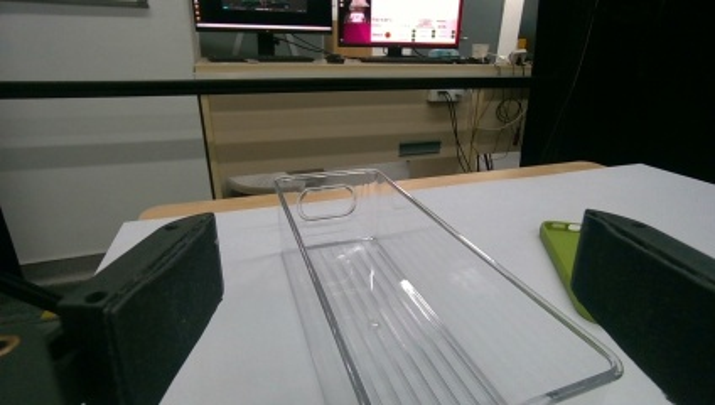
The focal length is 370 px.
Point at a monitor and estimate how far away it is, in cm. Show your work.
Pixel: (393, 24)
Edges: (338, 27), (459, 27)
Apparent span = 459 - 338 = 121 px
Real span ≈ 59.8 cm
Depth = focal length · real span / apparent span = 370 · 59.8 / 121 = 182.9 cm
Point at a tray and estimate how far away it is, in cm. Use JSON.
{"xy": [430, 329], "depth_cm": 25.3}
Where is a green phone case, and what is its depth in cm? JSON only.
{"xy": [559, 232], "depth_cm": 38.8}
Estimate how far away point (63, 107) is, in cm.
117.3
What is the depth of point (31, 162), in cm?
119.9
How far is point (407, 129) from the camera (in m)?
1.632
